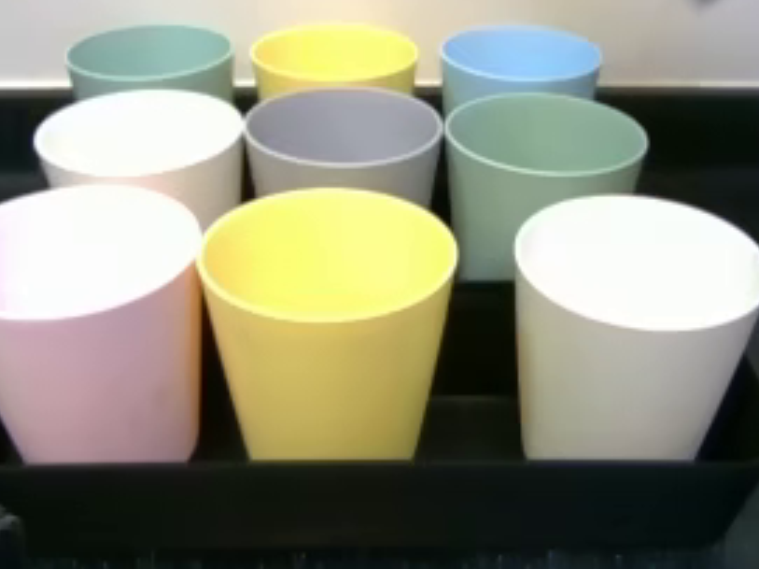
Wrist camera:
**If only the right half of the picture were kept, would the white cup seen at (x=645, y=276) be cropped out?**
No.

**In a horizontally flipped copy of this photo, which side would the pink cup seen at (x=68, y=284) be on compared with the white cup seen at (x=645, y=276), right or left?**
Right.

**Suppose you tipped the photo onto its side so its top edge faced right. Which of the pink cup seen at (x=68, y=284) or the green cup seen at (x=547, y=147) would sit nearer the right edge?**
The green cup.

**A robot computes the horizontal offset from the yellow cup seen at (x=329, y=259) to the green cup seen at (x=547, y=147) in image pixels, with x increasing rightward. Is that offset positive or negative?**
Positive.

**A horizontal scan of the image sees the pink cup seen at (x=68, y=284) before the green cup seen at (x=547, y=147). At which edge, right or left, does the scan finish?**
Right.

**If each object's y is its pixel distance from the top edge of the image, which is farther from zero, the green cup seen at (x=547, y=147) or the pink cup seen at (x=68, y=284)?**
The pink cup.

